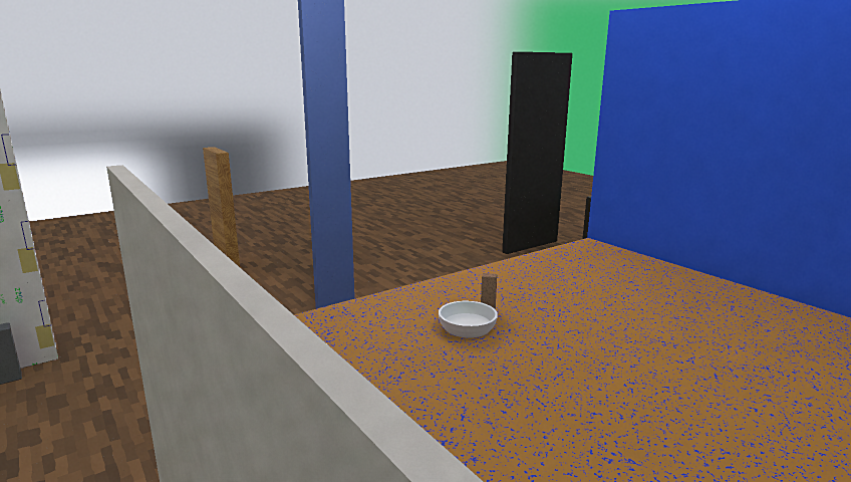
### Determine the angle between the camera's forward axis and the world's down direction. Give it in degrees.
72

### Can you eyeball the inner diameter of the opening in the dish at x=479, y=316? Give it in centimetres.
8.9

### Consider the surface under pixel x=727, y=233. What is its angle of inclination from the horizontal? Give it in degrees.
90

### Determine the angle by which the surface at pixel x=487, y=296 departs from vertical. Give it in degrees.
0

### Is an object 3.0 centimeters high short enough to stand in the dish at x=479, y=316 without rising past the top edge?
No.

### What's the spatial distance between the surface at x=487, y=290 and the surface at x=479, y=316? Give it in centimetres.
4.9

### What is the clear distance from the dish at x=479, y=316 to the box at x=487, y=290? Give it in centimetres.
1.6

